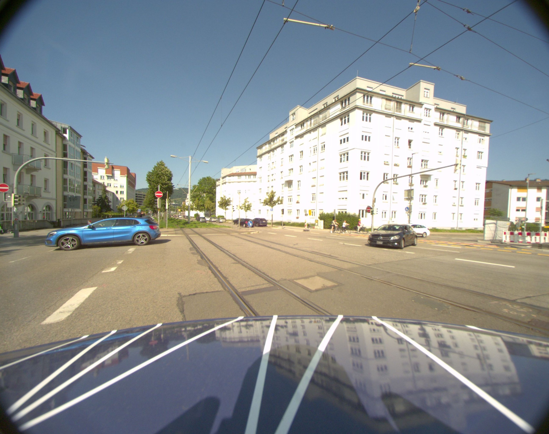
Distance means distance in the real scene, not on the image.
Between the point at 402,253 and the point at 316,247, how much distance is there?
4358 millimetres

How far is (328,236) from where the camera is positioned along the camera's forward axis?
19.7 meters

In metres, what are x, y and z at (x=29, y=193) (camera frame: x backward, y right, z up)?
(-22.02, -28.06, 2.96)

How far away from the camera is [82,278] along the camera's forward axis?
527cm

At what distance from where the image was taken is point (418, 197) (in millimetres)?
30836

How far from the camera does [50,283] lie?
4880mm

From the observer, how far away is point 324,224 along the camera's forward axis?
3086 centimetres

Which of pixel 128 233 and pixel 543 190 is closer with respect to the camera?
pixel 128 233

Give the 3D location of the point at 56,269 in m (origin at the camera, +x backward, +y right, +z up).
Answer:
(-6.06, -6.88, -1.59)

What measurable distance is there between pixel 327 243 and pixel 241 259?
7719 mm

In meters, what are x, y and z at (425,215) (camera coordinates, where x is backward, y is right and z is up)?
(-32.06, 24.87, 0.58)

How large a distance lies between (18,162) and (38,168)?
1.94m

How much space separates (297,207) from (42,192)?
3629 cm

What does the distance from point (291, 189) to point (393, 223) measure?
21.9m

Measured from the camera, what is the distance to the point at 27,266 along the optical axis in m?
6.48

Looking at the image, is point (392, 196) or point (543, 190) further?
point (543, 190)

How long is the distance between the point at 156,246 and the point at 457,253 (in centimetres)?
1664

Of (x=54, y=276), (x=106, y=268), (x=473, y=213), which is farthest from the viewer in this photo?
(x=473, y=213)

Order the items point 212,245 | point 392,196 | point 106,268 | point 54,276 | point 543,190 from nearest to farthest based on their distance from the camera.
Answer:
point 54,276 < point 106,268 < point 212,245 < point 392,196 < point 543,190

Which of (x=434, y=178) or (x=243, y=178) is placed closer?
(x=434, y=178)

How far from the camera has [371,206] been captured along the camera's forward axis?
93.0ft

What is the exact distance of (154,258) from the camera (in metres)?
7.57

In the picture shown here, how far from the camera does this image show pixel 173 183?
30.7 m
